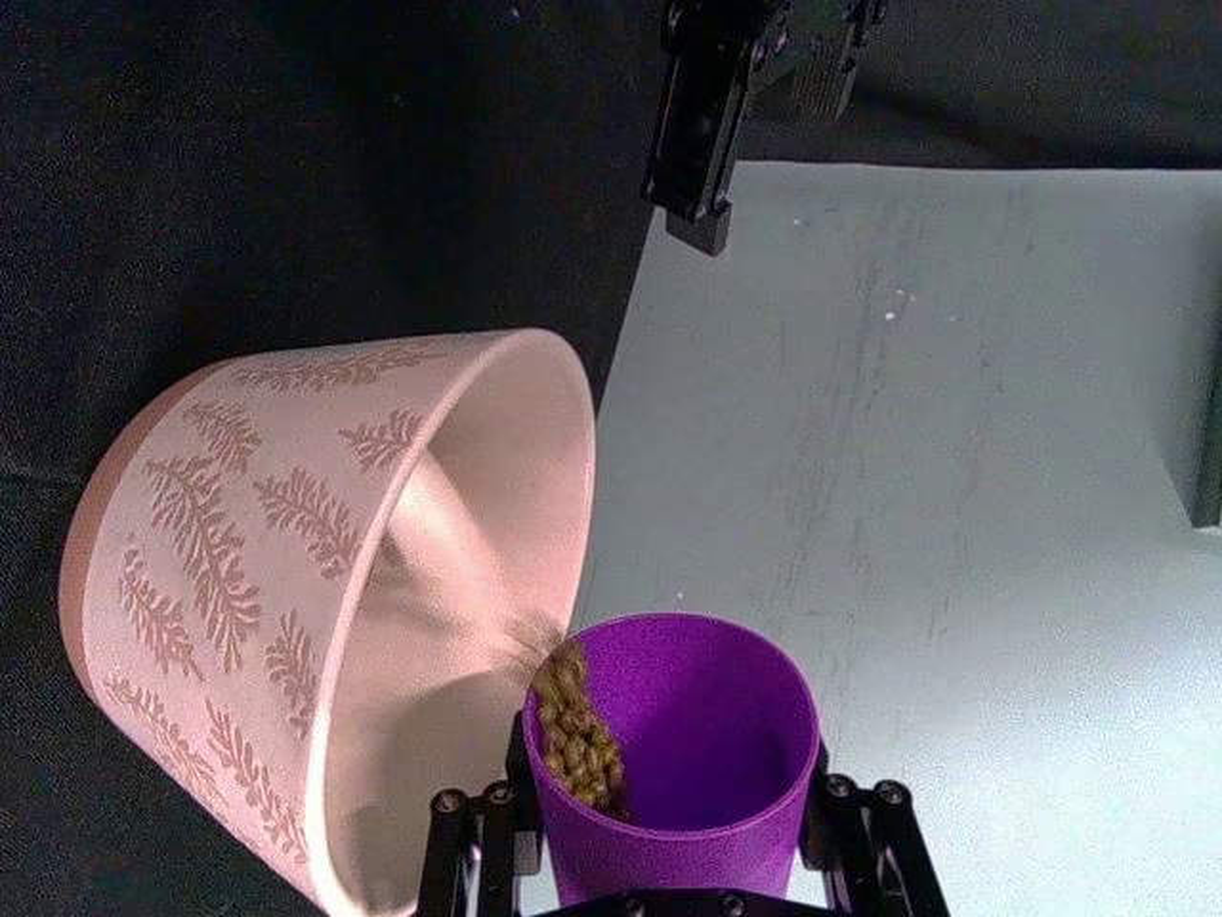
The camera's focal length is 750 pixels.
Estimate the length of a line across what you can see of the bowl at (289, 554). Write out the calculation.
Actual size ≈ 10.6 cm
Edge pixels: (188, 792), (488, 333)
Apparent size = √((488 − 188)² + (792 − 333)²) = 548 px
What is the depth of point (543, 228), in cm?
34.9
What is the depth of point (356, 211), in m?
0.22
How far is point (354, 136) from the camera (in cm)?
21.3
